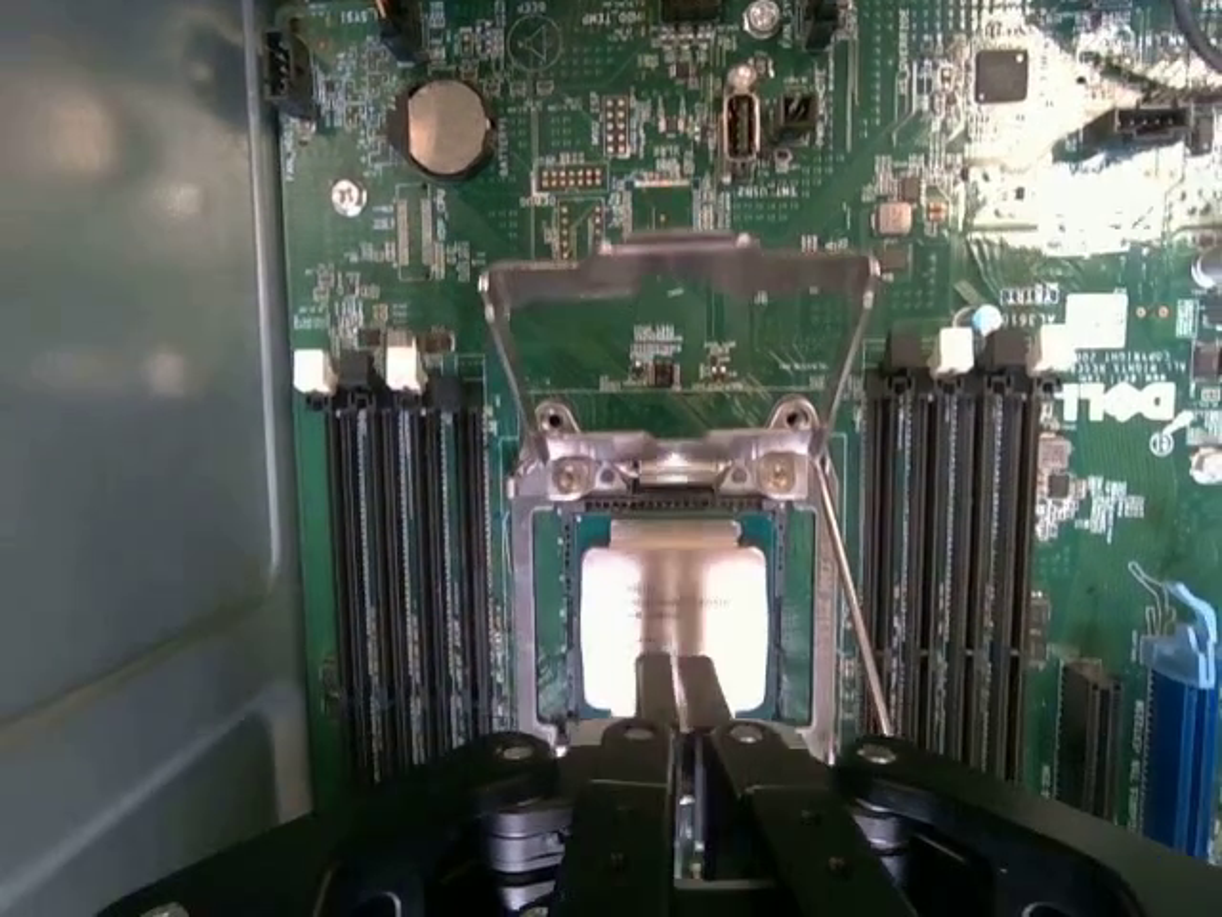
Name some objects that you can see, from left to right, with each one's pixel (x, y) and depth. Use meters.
- black USB port: [287, 69]; 0.162 m
- black memory slot: [342, 425]; 0.173 m
- black memory slot: [384, 478]; 0.175 m
- black memory slot: [422, 434]; 0.173 m
- black memory slot: [470, 447]; 0.175 m
- metal CPU socket bracket: [560, 465]; 0.170 m
- black USB port: [741, 111]; 0.153 m
- black memory slot: [881, 446]; 0.168 m
- black memory slot: [913, 717]; 0.174 m
- black memory slot: [942, 400]; 0.163 m
- black memory slot: [961, 405]; 0.163 m
- black memory slot: [974, 723]; 0.173 m
- black square chip: [1001, 75]; 0.160 m
- black memory slot: [1007, 402]; 0.161 m
- green motherboard: [1024, 447]; 0.166 m
- black memory slot: [1026, 402]; 0.163 m
- blue connector: [1184, 696]; 0.163 m

